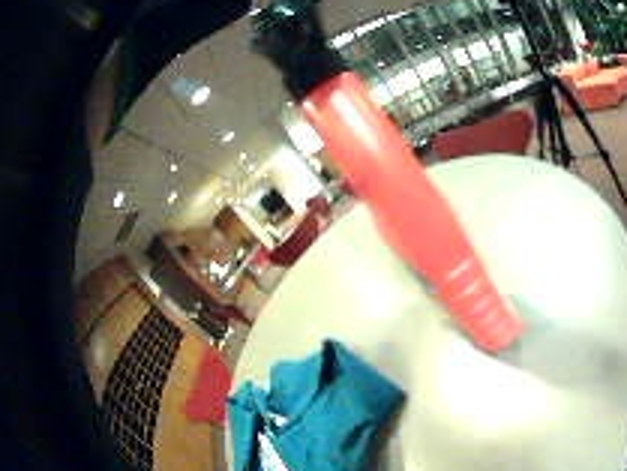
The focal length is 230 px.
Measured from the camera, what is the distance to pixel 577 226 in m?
0.11

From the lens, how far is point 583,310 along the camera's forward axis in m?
0.08

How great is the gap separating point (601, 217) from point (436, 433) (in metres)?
0.26

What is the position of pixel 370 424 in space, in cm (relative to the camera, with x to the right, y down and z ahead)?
(3.6, 17.9, 17.0)

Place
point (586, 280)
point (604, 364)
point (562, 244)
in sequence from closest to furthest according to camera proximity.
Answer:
point (604, 364), point (586, 280), point (562, 244)

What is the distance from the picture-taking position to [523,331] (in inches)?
4.67

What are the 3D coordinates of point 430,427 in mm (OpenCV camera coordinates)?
(84, 169, 137)

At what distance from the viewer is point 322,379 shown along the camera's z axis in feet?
0.83

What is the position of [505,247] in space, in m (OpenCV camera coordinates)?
(0.192, 0.010, 0.175)

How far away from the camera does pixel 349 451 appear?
163 mm

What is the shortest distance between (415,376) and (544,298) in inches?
5.82

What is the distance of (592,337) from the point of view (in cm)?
6.4

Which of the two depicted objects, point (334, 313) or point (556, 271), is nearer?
point (556, 271)

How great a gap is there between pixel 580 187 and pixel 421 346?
0.820ft

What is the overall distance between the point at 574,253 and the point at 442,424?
0.20 m

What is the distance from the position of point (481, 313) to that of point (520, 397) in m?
0.08

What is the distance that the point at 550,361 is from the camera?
0.281 feet

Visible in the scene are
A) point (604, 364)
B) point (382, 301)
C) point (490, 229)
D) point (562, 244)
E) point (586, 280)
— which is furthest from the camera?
point (382, 301)

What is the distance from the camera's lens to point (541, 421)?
66mm

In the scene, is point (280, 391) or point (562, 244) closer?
point (562, 244)

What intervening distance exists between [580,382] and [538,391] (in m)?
0.03

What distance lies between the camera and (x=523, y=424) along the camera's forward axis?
0.251 feet
